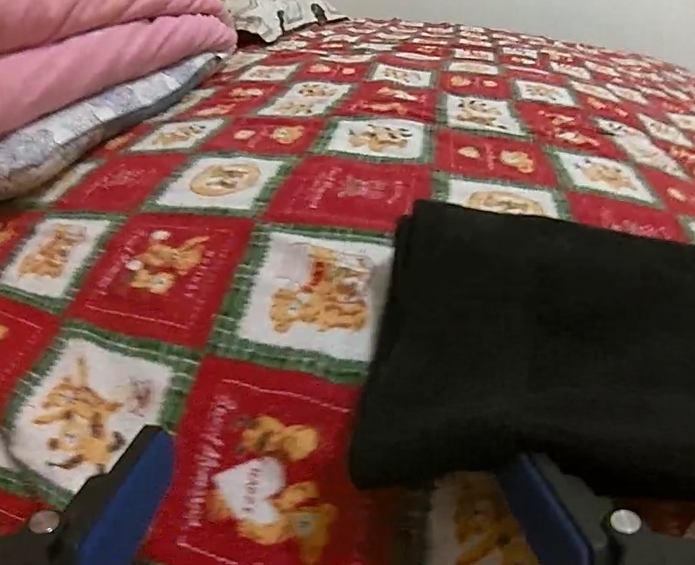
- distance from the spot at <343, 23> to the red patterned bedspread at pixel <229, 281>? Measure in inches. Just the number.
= 46.9
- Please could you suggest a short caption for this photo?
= Folded black cloth on a colourful checked bedspread.
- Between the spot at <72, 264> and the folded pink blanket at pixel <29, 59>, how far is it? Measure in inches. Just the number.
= 9.6
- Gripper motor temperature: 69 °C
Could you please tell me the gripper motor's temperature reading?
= The gripper motor temperature reads 69 °C.
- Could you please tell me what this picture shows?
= A gripper is facing a folded black piece of fabric on a red, white and green checked bedspread decorated with cartoon animals.
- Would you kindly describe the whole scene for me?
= A bedspread with red and white squares, green borders and cartoon animals fills most of the view, with a folded black cloth lying on it at the right. Folded pink bedding sits on top of a pale patterned item at the upper left, and a plain light wall is visible behind. The two fingers of a gripper show at the bottom edge.
